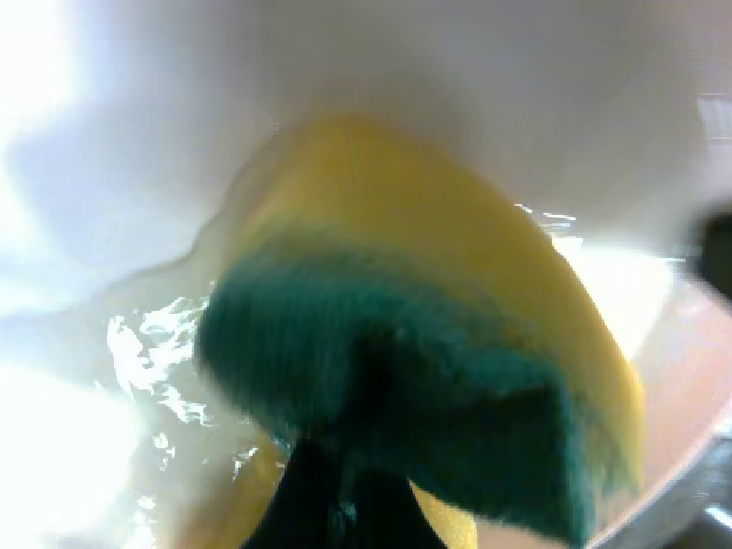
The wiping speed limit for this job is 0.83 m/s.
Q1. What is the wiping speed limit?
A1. The wiping speed limit is 0.83 m/s.

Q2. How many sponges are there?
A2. There is one sponge.

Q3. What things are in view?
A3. A yellow and green sponge, a wet white surface, and dark gripper tips.

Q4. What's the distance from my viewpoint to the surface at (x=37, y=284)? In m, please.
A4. approx. 0.077 m

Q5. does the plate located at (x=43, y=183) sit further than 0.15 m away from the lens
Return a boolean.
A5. false

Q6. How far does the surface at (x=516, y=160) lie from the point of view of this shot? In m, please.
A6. approx. 0.095 m

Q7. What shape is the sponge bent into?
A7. It is bent into a curved arch.

